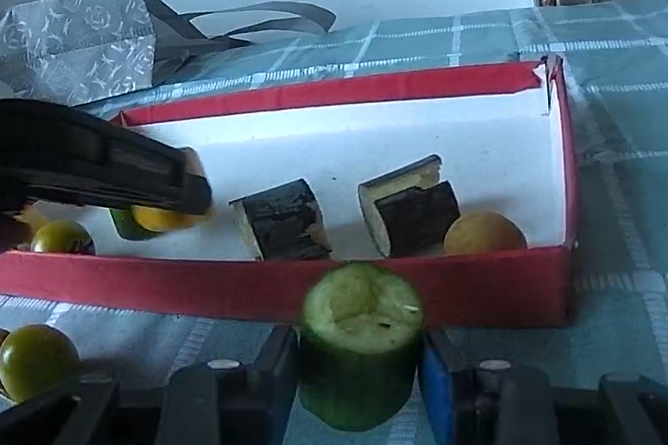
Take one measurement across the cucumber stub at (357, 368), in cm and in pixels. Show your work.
Actual span ~ 4.0 cm
Edges: (352, 431), (367, 264)
Span in pixels = sqrt((367 - 352)**2 + (431 - 264)**2) = 168 px
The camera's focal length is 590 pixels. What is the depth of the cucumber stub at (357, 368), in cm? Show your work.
Depth = focal length * actual span / span in pixels = 590 * 4.0 / 168 = 14.0 cm
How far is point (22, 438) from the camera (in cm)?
6.9
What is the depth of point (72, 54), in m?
0.578
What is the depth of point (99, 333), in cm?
24.4
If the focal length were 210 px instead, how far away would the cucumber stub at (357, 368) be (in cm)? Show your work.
Depth = focal length * actual span / span in pixels = 210 * 4.0 / 168 = 5.0 cm
